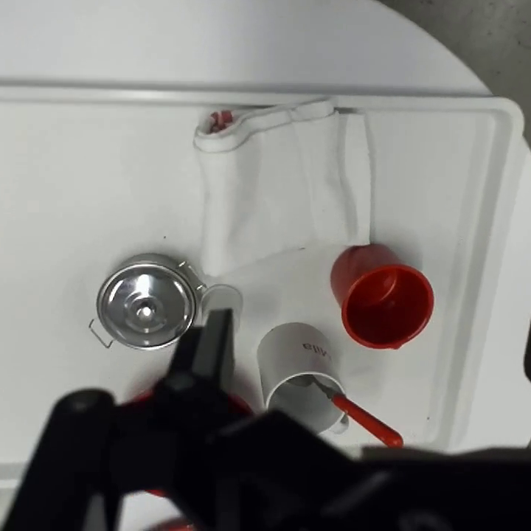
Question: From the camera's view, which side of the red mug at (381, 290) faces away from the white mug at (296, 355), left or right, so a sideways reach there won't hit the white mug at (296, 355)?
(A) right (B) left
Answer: A

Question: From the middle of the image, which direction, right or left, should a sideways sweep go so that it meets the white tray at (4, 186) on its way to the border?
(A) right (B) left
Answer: B

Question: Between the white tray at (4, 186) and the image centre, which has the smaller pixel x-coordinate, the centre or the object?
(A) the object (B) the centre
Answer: A

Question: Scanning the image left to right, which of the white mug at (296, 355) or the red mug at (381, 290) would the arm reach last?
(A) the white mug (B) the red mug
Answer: B

